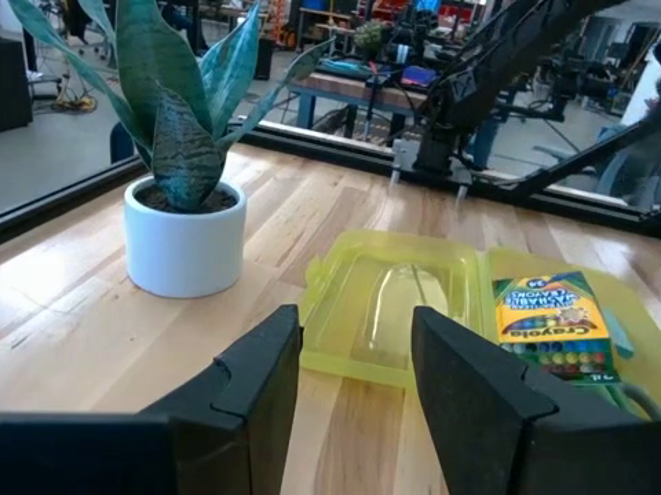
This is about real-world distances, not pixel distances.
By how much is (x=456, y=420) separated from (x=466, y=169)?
675mm

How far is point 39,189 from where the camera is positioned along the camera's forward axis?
2.212 metres

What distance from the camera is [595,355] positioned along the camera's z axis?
0.972 ft

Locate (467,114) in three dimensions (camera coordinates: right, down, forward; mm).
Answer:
(200, -194, 654)

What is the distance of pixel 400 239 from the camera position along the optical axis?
1.645ft

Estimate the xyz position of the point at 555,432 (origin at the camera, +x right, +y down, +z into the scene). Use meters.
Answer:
(0.028, 0.023, 0.054)

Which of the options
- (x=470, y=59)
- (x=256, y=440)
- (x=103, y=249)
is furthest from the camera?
(x=470, y=59)

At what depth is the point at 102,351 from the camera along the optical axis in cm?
29.4

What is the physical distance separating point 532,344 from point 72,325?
0.324m

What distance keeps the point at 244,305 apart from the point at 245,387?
306 mm

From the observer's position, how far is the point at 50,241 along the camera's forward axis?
401mm

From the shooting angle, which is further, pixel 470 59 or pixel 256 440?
pixel 470 59

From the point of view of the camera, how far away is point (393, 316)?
387 mm

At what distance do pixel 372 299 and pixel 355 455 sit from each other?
0.169m

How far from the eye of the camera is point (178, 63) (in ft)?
0.872

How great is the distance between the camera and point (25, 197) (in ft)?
6.935

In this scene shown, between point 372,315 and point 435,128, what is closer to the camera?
point 372,315

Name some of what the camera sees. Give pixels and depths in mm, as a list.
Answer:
- crayon pack (551, 327): 316 mm
